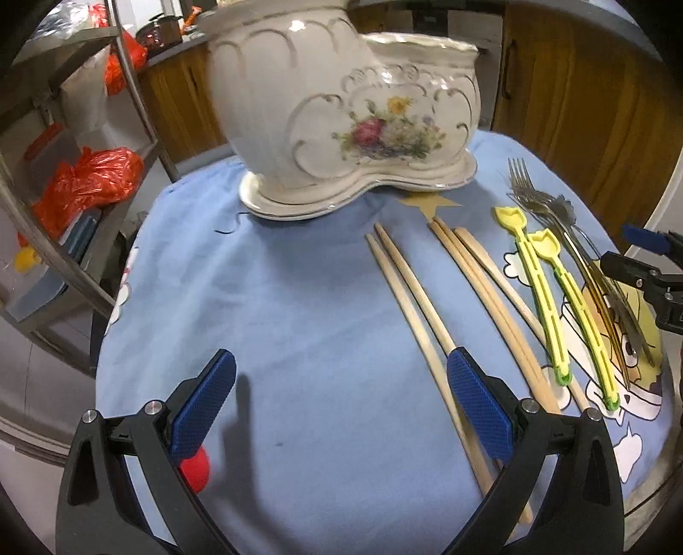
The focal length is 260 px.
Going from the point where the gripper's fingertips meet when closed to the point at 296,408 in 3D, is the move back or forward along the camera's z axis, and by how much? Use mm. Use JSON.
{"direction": "back", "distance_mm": 22}

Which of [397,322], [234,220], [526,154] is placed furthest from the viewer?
[526,154]

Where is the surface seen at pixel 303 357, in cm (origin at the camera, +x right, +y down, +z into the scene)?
(-1.7, 3.7, 12.3)

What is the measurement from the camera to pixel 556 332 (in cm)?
10.4

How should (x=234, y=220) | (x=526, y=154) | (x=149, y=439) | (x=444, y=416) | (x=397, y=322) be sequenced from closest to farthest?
(x=149, y=439) → (x=444, y=416) → (x=397, y=322) → (x=234, y=220) → (x=526, y=154)

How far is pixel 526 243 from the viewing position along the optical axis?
143 mm

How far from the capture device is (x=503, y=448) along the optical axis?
0.180ft

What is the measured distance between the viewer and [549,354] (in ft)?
0.348

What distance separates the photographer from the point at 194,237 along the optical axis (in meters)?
0.173

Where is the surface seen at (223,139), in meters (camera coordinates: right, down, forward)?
(-0.663, -0.808, 1.247)

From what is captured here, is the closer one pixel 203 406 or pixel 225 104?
pixel 203 406

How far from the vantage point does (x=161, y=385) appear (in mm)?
111

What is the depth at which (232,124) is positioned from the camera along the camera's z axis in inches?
4.42

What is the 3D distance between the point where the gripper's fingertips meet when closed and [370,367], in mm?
21

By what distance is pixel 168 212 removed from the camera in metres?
0.193

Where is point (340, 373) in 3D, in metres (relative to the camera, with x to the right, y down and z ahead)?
(0.001, 0.043, 0.117)

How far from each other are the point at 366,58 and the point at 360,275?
12.2 centimetres

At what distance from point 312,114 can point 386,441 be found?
0.498 feet

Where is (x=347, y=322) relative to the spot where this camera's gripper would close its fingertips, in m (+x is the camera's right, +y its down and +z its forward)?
(0.005, -0.013, 0.001)

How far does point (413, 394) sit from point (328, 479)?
54mm

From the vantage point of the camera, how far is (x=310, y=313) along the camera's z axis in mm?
136

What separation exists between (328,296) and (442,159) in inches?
4.46

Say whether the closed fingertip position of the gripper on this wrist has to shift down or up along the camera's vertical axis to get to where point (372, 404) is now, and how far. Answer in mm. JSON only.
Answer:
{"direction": "down", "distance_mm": 20}

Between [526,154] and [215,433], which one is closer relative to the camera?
[215,433]

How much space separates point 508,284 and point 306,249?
0.126m

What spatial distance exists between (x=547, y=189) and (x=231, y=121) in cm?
26.9

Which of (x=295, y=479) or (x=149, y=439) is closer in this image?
(x=149, y=439)
